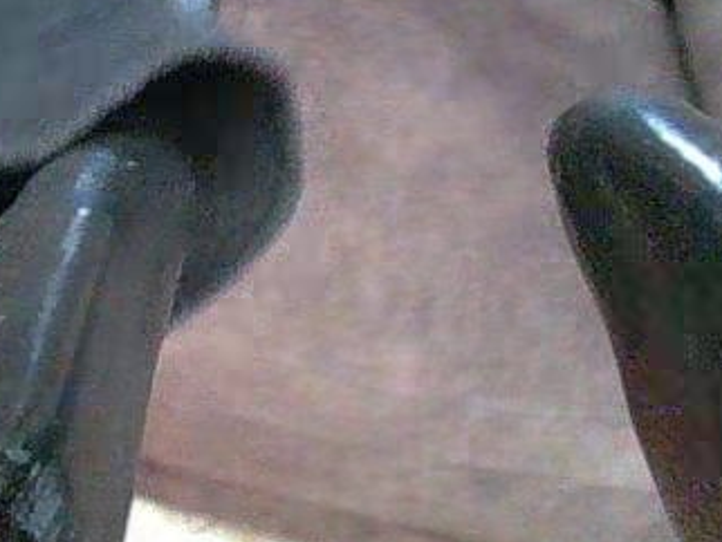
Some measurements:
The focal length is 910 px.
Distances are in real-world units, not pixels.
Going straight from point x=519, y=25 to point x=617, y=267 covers 26.8 in.
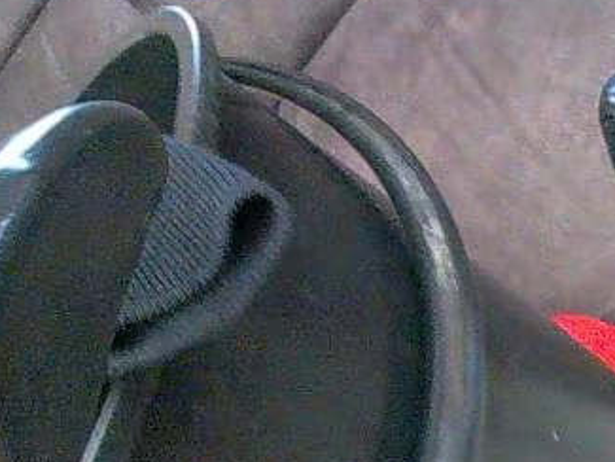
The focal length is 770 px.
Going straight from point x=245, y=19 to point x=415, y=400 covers 27.4 in.
